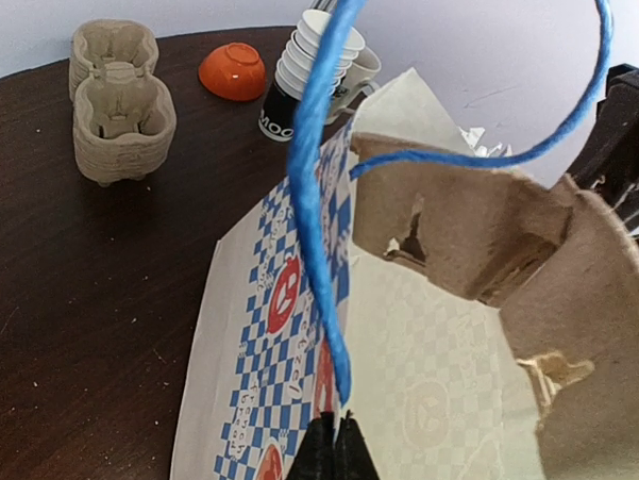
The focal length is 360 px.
How far is pixel <141, 320> from where the picture was taken?
32.2 cm
How far is pixel <87, 338> from where the picture was taken?
28.6 cm
How far is pixel <244, 63> from where the picture was taken?
50.3 cm
How far is pixel <34, 167> from where the picture was taken?
32.7 cm
